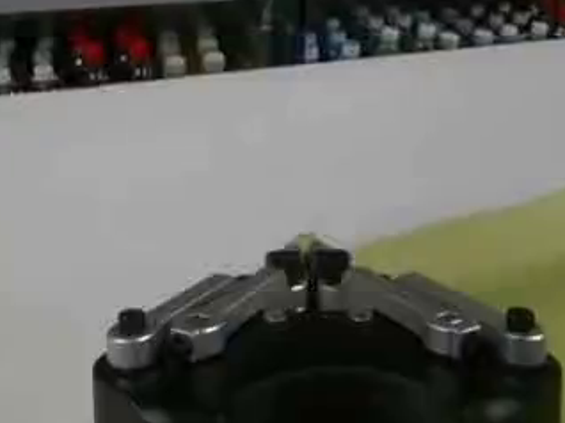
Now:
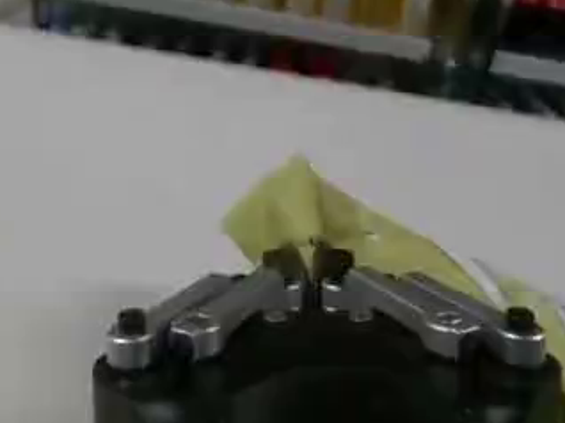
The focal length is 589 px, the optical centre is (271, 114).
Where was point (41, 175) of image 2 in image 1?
out of view
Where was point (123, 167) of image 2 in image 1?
out of view
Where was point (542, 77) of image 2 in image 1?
out of view
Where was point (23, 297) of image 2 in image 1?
out of view
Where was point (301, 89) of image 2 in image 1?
[93, 108]
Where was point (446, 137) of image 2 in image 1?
[284, 123]
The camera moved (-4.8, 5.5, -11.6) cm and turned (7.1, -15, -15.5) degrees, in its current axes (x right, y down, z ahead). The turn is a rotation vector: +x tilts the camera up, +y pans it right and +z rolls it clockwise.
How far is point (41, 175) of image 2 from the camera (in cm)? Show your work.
Match in image 1: out of view, so can't triangulate
Depth ≈ 36.9 cm
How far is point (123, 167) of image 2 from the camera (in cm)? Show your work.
Match in image 1: out of view, so can't triangulate
Depth ≈ 39.2 cm
